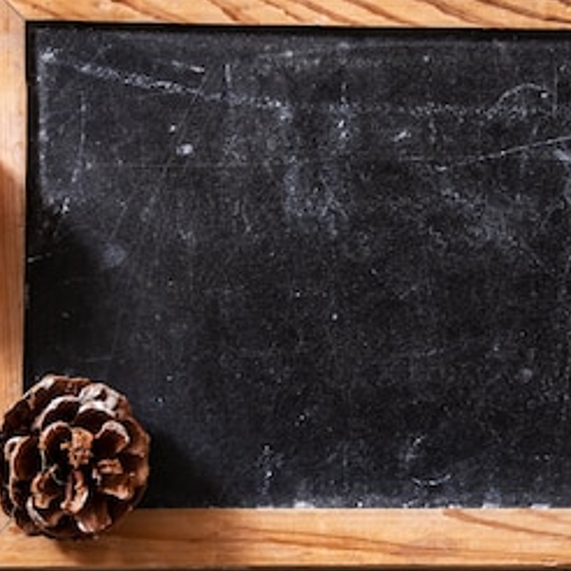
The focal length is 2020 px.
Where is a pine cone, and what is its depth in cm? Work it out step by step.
Pixel: (70, 458)
Edge pixels: (42, 535), (98, 384)
Span in pixels = √((98 - 42)² + (535 - 384)²) = 161 px
True span ≈ 5.2 cm
Distance from the camera = focal length × true span / span in pixels = 2020 × 5.2 / 161 = 65.2 cm
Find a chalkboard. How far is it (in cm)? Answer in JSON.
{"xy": [381, 251], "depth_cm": 69.5}
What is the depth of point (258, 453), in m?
0.693
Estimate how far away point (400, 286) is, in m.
0.696
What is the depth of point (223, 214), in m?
0.693
